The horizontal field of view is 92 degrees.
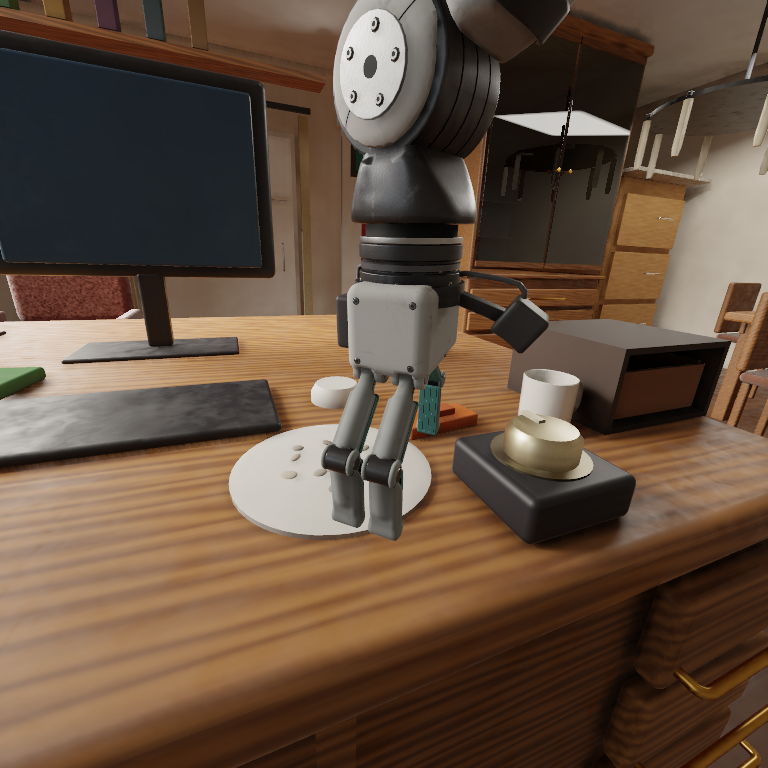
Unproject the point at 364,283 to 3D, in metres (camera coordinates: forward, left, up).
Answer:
(0.213, 0.011, 0.058)

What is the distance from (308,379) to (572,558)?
2.073 feet

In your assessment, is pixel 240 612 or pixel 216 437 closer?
pixel 240 612

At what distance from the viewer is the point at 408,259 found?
20.2 centimetres

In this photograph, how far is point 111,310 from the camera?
2326 mm

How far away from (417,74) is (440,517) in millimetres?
383

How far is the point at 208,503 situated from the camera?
1.383ft

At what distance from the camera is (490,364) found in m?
1.030

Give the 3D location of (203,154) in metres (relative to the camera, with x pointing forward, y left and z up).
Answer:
(0.908, 0.443, 0.563)

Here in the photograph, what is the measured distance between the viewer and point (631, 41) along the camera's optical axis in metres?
3.261

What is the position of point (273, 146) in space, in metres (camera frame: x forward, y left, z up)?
(4.064, 1.214, 2.609)

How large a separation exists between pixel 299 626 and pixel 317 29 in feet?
15.309

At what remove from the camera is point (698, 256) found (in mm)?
4324

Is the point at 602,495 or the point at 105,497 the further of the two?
the point at 105,497

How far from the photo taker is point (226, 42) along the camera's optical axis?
366.2cm

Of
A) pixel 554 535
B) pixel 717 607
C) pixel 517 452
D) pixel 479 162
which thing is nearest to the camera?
pixel 554 535

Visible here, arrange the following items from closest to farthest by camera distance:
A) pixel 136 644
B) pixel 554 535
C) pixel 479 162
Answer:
pixel 136 644, pixel 554 535, pixel 479 162

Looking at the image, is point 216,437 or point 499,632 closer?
point 499,632

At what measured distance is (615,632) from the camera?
0.517 metres

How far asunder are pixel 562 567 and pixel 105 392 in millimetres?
775

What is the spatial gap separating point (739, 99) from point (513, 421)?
12.450 feet

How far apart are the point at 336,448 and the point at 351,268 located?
4.862 m

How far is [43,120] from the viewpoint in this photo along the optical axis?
0.789 meters
